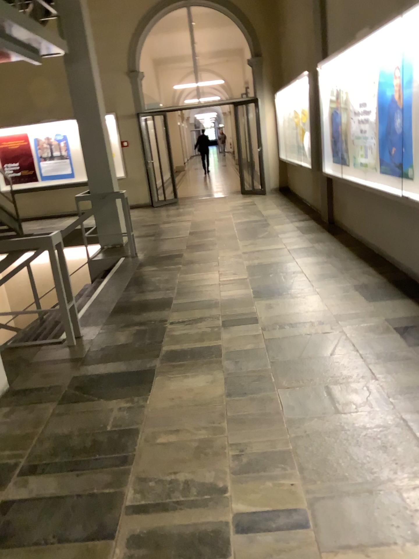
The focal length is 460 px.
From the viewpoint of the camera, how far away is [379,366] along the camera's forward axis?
280cm

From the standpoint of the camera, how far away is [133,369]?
3180 mm

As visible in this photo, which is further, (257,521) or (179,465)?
(179,465)

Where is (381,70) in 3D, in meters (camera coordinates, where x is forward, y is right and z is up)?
(4.18, 1.55, 1.88)

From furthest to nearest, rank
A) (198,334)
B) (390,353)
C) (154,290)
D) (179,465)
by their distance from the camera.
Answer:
(154,290)
(198,334)
(390,353)
(179,465)

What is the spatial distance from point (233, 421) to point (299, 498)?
0.63 m

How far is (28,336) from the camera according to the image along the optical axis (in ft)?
13.2

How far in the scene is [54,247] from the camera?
11.5ft

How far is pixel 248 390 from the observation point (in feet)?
8.95

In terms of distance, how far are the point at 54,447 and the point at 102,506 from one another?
58 centimetres

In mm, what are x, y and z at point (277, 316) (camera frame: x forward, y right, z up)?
(3734, 539, -313)

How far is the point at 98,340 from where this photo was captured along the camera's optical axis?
3719 millimetres

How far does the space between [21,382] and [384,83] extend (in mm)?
3921

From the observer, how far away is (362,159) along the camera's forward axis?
4.90 m

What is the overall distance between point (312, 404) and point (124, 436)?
102 centimetres

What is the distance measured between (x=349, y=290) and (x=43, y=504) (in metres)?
3.02

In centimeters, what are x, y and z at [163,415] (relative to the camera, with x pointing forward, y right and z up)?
(260, -26, -77)

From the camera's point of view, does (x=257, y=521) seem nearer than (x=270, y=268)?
Yes

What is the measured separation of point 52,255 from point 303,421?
7.17 ft

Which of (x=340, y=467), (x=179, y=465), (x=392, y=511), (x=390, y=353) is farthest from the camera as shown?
(x=390, y=353)

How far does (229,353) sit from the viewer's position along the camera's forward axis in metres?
3.22

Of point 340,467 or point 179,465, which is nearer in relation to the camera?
point 340,467

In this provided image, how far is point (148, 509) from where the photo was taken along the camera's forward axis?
1.93 meters
